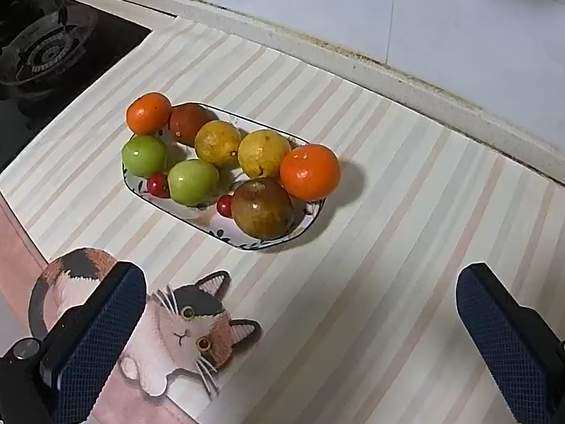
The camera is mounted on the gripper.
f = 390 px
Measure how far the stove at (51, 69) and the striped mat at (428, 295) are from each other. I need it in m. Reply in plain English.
The 3D distance between the stove at (51, 69) and the striped mat at (428, 295) comes to 0.714 m.
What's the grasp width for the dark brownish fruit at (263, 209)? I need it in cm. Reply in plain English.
The true width of the dark brownish fruit at (263, 209) is 6.2 cm.
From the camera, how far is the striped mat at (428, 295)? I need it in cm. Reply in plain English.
The striped mat at (428, 295) appears at a camera distance of 38.5 cm.
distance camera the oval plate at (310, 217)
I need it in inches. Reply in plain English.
From where the picture was taken, the oval plate at (310, 217) is about 16.7 in away.
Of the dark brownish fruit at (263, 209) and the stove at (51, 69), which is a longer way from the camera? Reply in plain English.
Between the dark brownish fruit at (263, 209) and the stove at (51, 69), the more distant from the lens is the stove.
